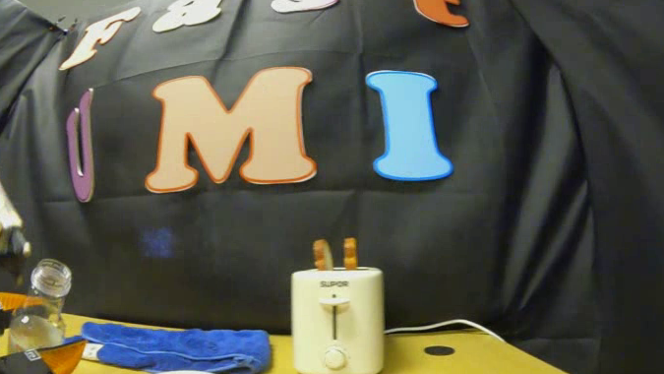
farthest of the folded blue towel near (178, 349) and the point at (221, 174) - the point at (221, 174)
distance between the folded blue towel near (178, 349) and the white toaster near (336, 321) - 264 mm
depth of the white toaster near (336, 321) - 359 mm
the point at (551, 142) observed depth - 607 mm
sensor-to-point at (535, 63) distance - 676 mm
depth to the point at (389, 146) - 646 mm
the point at (399, 290) camera depth - 583 mm
distance camera to the point at (439, 197) - 615 mm
